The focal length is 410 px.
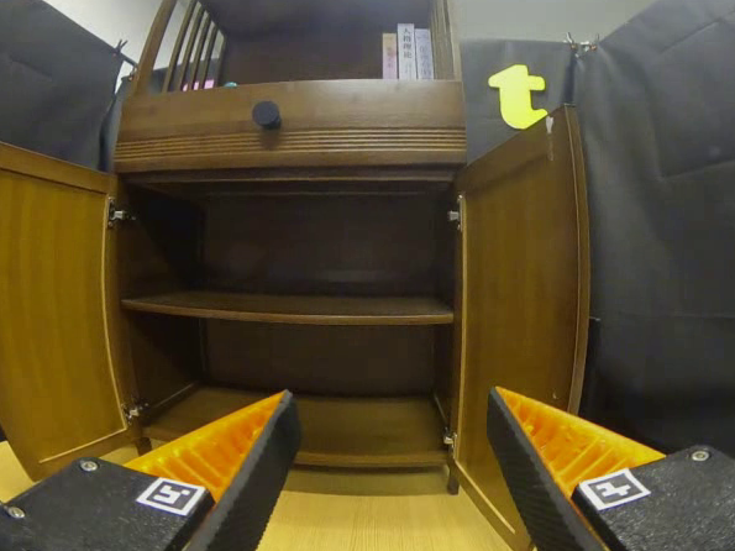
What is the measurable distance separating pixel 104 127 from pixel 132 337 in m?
1.022

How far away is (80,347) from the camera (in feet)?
1.575

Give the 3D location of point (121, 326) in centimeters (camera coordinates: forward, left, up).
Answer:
(56.6, 40.6, -11.1)

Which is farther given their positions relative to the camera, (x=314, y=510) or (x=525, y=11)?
(x=525, y=11)

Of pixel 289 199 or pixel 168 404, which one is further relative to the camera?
pixel 289 199

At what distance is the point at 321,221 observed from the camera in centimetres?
87.3

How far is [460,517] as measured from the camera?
528 millimetres

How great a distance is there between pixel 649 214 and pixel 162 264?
44.07 inches

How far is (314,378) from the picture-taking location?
0.906 meters

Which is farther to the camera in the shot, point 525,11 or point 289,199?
point 525,11

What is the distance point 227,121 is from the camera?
52.5cm

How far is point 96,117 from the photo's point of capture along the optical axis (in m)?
1.055

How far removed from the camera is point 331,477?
688mm

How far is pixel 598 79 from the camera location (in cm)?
100.6

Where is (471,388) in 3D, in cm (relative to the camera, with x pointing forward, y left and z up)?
(51.9, -14.0, -18.2)

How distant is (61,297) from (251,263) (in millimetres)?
485

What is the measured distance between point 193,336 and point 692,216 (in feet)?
3.868

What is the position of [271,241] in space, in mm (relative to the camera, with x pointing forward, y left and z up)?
(885, 221, 84)

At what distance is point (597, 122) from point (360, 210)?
84.9 centimetres

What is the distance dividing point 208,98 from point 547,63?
1.296 m

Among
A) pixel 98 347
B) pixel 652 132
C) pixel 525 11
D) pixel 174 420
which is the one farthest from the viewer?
pixel 525 11

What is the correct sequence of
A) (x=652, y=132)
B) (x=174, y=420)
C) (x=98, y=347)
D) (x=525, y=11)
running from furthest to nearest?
(x=525, y=11) > (x=652, y=132) > (x=174, y=420) > (x=98, y=347)

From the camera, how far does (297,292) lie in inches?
34.91
